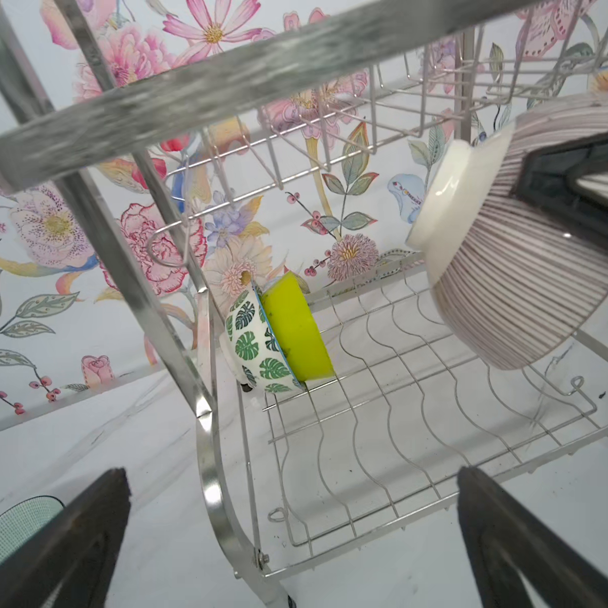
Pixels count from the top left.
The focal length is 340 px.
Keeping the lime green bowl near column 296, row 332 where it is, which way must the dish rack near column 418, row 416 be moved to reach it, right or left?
left
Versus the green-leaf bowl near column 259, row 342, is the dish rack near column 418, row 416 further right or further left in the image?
right
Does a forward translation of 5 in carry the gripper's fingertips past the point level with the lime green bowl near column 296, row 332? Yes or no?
no
